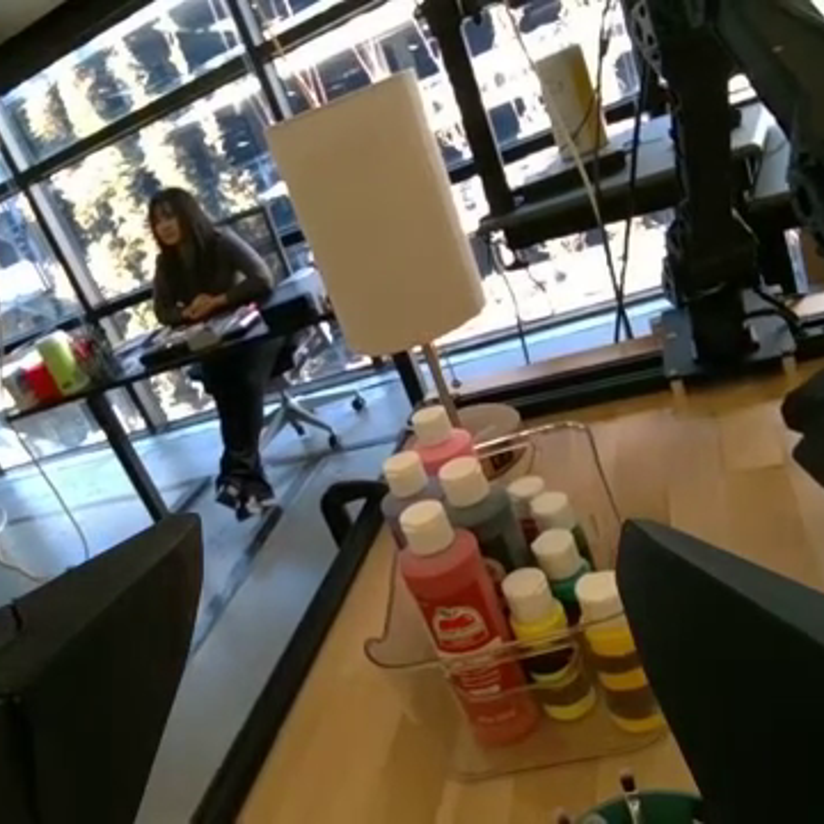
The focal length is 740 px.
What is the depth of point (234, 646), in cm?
227.3
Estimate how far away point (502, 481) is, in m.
0.77
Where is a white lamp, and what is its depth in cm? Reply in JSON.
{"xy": [355, 149], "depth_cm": 68.2}
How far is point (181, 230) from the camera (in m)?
2.81
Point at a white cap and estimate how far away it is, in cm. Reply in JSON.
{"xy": [461, 477], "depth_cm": 46.9}
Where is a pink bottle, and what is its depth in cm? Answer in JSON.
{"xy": [440, 564], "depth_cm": 43.7}
